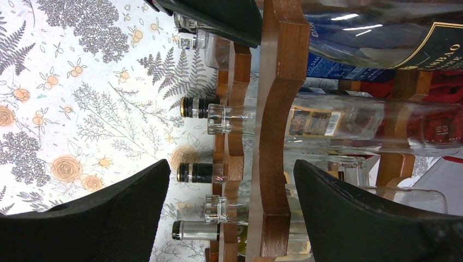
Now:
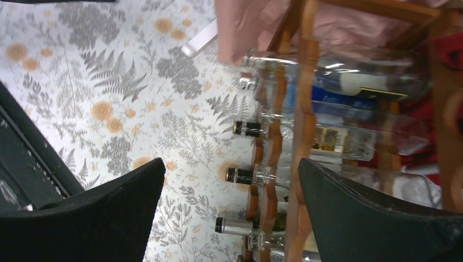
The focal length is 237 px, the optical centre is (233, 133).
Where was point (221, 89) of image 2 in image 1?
[160, 39]
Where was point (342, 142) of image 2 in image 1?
[336, 126]
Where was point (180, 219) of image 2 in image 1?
hidden
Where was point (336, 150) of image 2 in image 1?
[327, 134]
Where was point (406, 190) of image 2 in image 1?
hidden
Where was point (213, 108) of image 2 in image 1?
[151, 74]
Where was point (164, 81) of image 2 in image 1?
[61, 33]
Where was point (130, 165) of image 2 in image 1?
[46, 168]
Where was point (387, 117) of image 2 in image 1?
[411, 99]
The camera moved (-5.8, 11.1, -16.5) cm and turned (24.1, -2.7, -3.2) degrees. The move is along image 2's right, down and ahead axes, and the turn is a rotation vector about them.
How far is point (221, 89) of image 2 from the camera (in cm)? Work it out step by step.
Match in image 1: (160, 39)
Lens distortion: small
Corrected for the turn = (160, 39) rotated by (-24.1, 2.7, 3.2) degrees = (179, 140)
Disparity in y = 140 - 89 = 51 px
Pixels from centre = 140 - 133 = 7 px
Depth = (focal length * move down - pixels from centre * move ahead) / disparity = (237 * 11.1 - 7 * (-16.5)) / 51 = (2630.7 - (-115.5)) / 51 = 2746.2 / 51 = 53.8 cm
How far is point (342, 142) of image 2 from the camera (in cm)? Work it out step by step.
Match in image 1: (336, 126)
Lens distortion: small
Corrected for the turn = (336, 126) rotated by (-24.1, 2.7, 3.2) degrees = (357, 239)
Disparity in y = 239 - 142 = 97 px
Pixels from centre = 239 - 133 = 106 px
Depth = (focal length * move down - pixels from centre * move ahead) / disparity = (237 * 11.1 - 106 * (-16.5)) / 97 = (2630.7 - (-1749)) / 97 = 4379.7 / 97 = 45.2 cm
